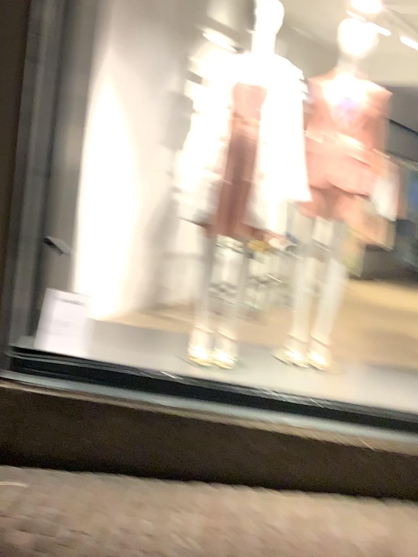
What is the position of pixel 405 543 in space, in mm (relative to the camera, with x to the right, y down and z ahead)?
(731, 988, 2598)

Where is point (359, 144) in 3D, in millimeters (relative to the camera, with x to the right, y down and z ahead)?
(769, -687, 3506)

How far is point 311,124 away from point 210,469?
1748 millimetres

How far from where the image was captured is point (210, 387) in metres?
3.35

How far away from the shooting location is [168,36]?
137 inches

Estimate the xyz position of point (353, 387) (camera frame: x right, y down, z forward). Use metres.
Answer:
(0.76, 0.58, 3.66)

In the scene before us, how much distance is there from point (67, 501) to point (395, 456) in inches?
56.8

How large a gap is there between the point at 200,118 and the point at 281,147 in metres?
0.43

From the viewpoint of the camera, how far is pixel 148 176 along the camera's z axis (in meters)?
3.52

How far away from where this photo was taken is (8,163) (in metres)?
3.07

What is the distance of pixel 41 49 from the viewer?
3.09 m

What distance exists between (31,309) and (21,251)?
1.15 ft

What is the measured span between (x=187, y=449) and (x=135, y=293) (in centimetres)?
141

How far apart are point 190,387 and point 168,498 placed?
0.62 m

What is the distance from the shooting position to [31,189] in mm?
3116

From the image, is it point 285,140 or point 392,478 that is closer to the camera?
point 392,478

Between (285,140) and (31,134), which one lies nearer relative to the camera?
(31,134)

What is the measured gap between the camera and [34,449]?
317cm

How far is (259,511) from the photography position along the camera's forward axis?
271 centimetres

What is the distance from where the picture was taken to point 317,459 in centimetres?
313
